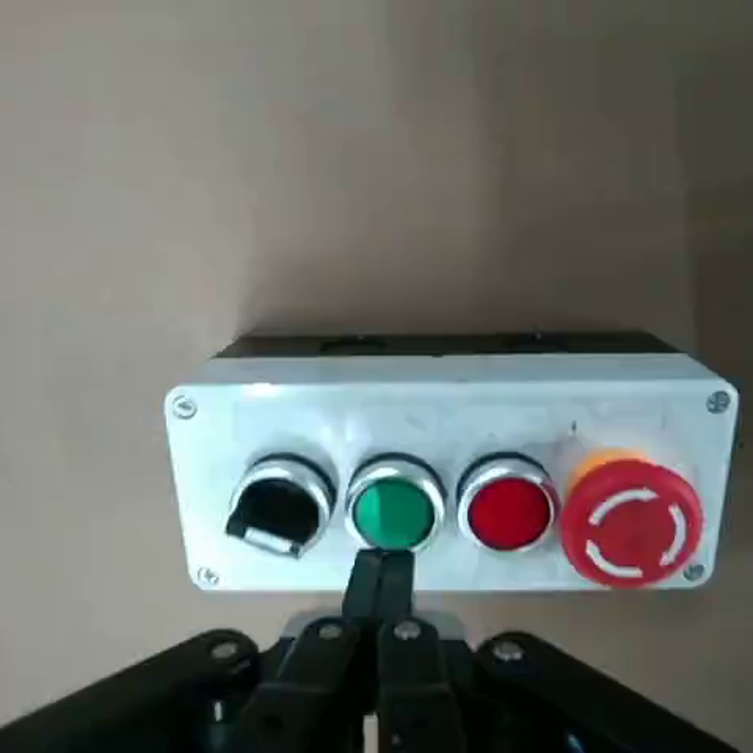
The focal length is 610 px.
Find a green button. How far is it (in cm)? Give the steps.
Position in the image: (394, 516)
Endpoints: (353, 514), (433, 514)
Size in pixels = 433 − 353 = 80 px
Physical size ≈ 2.3 cm
Distance = focal length × physical size ÷ size in pixels = 610 × 2.3 ÷ 80 = 17.5 cm
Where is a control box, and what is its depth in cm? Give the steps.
Position in the image: (531, 461)
Endpoints: (174, 467), (729, 459)
Size in pixels = √((729 − 174)² + (467 − 459)²) = 555 px
Physical size ≈ 16.8 cm
Distance = focal length × physical size ÷ size in pixels = 610 × 16.8 ÷ 555 = 18.5 cm
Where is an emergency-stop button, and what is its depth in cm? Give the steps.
Position in the image: (631, 521)
Endpoints: (560, 523), (702, 523)
Size in pixels = 702 − 560 = 142 px
Physical size ≈ 3.8 cm
Distance = focal length × physical size ÷ size in pixels = 610 × 3.8 ÷ 142 = 16.3 cm
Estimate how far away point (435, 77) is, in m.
0.21
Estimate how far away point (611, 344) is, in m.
0.22
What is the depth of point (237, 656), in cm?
10.4
